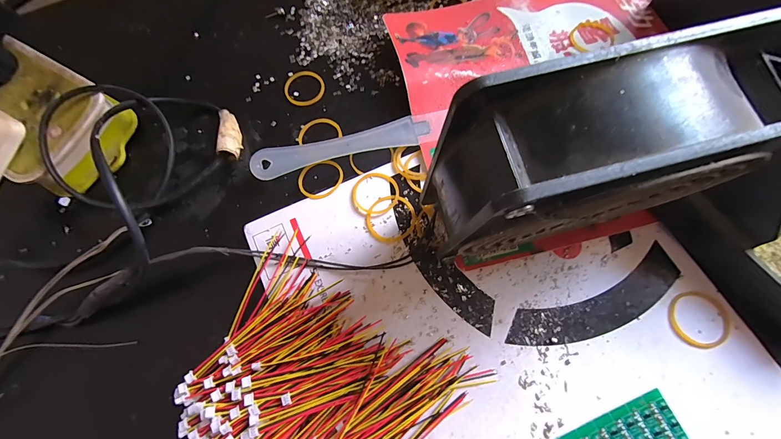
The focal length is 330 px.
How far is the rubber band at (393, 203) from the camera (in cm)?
20.9
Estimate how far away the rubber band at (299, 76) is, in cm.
24.6
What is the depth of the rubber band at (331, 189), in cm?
21.9
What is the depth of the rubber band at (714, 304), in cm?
18.7
